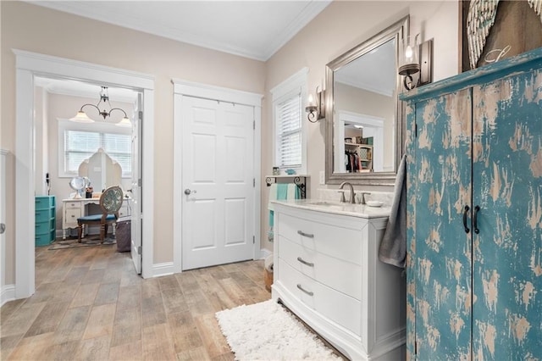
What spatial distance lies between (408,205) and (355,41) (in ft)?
5.04

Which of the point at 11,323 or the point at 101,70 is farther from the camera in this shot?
the point at 101,70

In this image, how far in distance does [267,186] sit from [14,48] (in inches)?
114

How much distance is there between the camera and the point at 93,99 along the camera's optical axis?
17.2ft

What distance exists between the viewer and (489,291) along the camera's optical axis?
1.02 metres

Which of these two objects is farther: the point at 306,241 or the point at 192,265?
the point at 192,265

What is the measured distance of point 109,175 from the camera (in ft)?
18.2

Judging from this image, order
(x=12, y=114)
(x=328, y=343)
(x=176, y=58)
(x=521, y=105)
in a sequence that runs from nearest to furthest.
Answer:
(x=521, y=105)
(x=328, y=343)
(x=12, y=114)
(x=176, y=58)

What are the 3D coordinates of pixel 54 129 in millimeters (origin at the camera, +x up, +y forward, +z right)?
(994, 4980, -4199)

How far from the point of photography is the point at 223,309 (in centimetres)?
218

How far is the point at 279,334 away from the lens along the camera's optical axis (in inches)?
70.2

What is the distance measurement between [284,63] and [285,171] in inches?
53.3

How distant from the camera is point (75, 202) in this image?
4.75 meters

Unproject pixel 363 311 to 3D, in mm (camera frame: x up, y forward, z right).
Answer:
(-722, 1416, 512)

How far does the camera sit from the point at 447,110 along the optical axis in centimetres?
119

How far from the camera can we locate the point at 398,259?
1375mm

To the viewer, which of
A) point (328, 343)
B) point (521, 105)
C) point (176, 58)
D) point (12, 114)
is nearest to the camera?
point (521, 105)

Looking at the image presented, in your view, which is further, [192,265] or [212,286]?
[192,265]

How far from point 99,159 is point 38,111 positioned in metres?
1.29

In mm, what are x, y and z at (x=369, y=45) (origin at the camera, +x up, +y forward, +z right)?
(1060, 2014, 774)

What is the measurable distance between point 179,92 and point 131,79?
1.69ft

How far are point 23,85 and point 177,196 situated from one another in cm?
176

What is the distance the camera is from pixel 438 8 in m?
1.57
